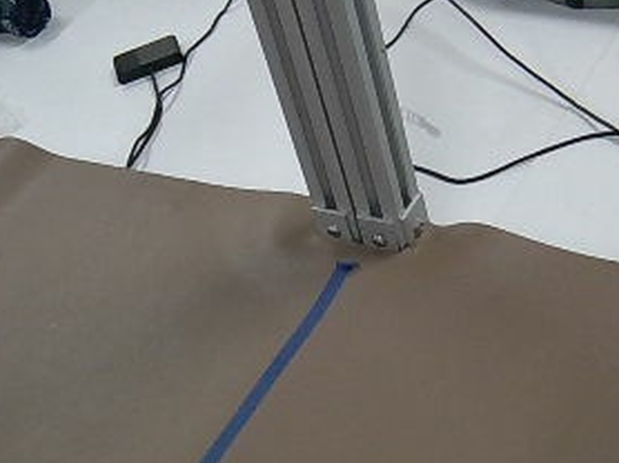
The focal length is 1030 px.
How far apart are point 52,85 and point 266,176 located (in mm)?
355

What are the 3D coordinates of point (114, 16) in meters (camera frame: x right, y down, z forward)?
(-0.231, -0.253, 1.238)

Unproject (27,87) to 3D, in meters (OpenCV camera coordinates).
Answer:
(-0.315, -0.160, 1.163)

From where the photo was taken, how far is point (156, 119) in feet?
3.414

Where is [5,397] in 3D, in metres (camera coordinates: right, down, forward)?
(-0.191, 0.104, 0.635)

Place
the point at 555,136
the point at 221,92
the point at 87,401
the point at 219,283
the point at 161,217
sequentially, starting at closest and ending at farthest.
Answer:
the point at 87,401
the point at 219,283
the point at 161,217
the point at 555,136
the point at 221,92

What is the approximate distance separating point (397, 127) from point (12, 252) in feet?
1.038

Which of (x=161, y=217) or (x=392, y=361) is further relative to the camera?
(x=161, y=217)

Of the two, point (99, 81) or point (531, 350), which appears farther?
point (99, 81)

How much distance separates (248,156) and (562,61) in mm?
293

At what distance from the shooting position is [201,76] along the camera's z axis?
1.080 meters

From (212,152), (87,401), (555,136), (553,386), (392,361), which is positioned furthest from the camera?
(212,152)

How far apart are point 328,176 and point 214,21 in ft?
1.929

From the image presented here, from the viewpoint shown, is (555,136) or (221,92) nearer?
(555,136)

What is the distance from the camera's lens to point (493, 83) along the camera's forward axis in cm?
93.7

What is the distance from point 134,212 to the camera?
745 millimetres

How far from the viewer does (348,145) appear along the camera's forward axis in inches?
23.44

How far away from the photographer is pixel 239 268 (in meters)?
0.667

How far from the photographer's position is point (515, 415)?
52.3 centimetres

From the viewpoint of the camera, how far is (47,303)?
27.25 inches

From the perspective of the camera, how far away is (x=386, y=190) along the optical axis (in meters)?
0.605

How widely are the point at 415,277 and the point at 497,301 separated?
2.19 inches

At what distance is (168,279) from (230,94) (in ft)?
1.307
